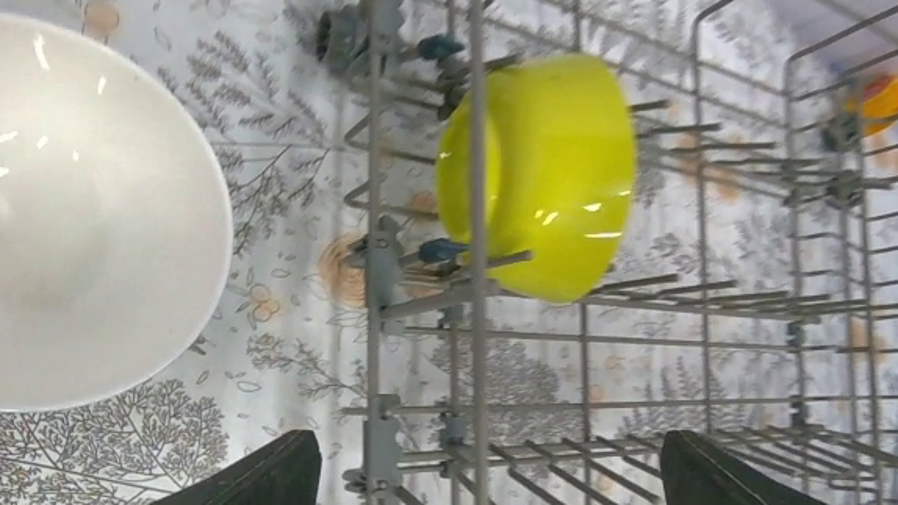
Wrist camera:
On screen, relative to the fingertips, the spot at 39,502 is lower.
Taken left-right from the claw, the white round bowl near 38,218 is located 172 mm to the left.
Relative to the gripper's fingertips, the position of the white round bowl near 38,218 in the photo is higher.
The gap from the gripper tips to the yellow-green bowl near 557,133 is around 156 mm.
